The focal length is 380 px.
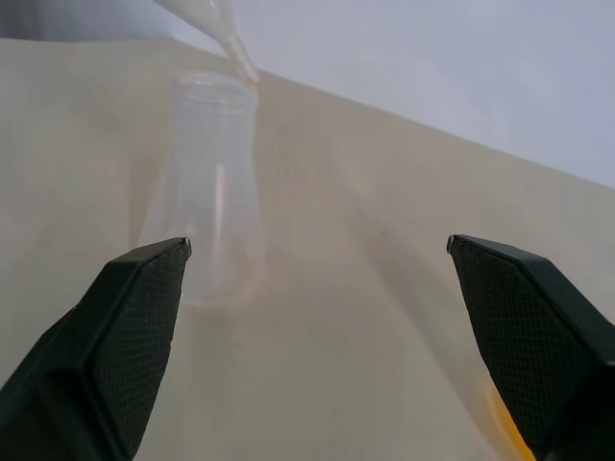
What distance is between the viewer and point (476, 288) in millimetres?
88

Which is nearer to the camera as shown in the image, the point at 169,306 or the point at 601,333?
the point at 601,333

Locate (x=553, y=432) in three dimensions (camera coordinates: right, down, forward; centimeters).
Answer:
(4.2, 3.4, 6.3)

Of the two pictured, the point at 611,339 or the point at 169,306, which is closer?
the point at 611,339

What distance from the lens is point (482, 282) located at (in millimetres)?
85

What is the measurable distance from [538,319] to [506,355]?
0.013 meters

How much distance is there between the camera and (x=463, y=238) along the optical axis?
0.096 m

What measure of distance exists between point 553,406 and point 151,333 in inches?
2.89

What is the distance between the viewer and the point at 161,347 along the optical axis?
81mm

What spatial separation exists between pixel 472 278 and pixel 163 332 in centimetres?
7.2

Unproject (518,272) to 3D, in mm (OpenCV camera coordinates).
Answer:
(41, 8, 72)

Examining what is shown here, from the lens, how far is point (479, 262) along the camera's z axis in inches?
3.43

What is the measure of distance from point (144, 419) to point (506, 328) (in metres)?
0.073

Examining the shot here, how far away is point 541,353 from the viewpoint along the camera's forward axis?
6.5 centimetres

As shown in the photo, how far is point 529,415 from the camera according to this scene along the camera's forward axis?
6.8 centimetres

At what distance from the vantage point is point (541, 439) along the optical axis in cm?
6.6
